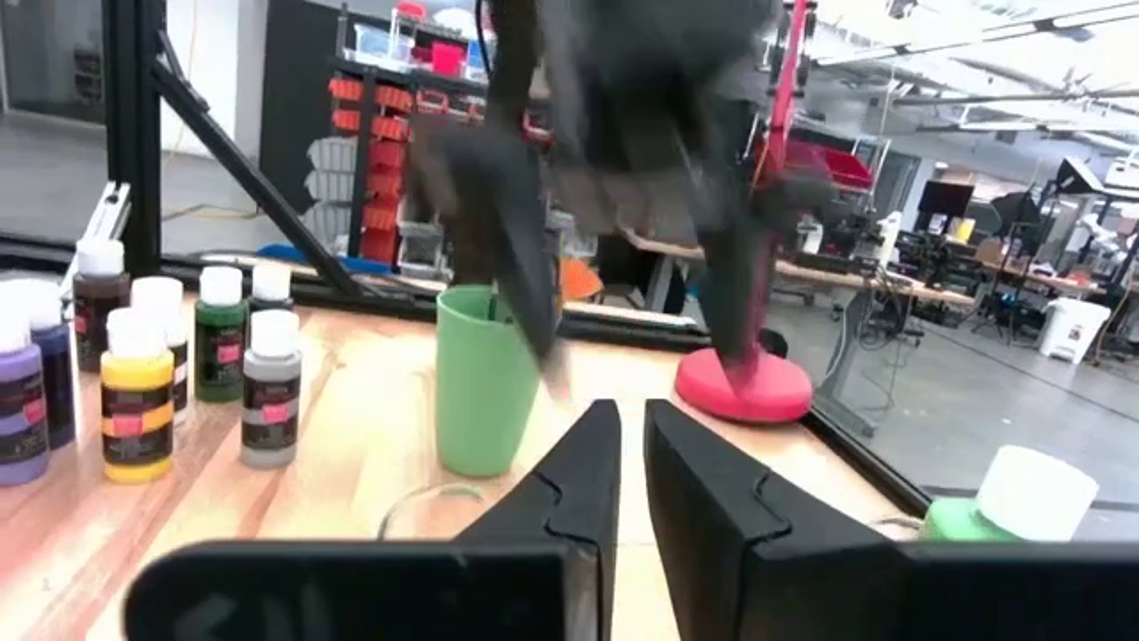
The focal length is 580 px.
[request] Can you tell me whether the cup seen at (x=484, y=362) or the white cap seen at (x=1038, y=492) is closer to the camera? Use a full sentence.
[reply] Of the cup seen at (x=484, y=362) and the white cap seen at (x=1038, y=492), the camera is closer to the white cap.
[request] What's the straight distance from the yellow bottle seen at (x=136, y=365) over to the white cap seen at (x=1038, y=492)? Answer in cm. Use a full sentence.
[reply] The straight-line distance between the yellow bottle seen at (x=136, y=365) and the white cap seen at (x=1038, y=492) is 41.9 cm.
